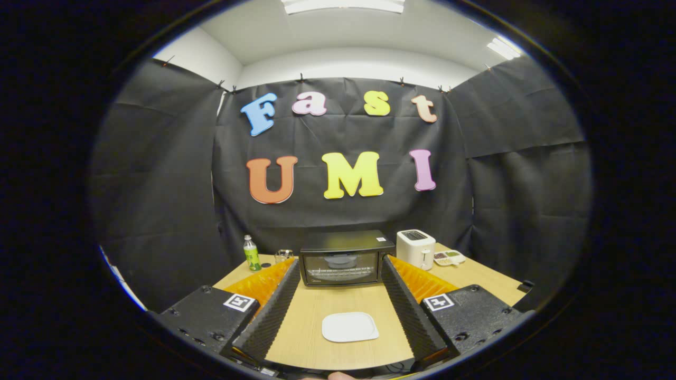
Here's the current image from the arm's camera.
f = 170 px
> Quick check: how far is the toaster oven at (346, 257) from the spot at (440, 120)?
127.6 cm.
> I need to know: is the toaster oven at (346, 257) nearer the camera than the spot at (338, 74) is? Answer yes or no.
Yes.
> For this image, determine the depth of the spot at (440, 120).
104.6 cm.
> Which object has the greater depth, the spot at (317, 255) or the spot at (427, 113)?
The spot at (427, 113).
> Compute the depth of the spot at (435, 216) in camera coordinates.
102.0 cm.
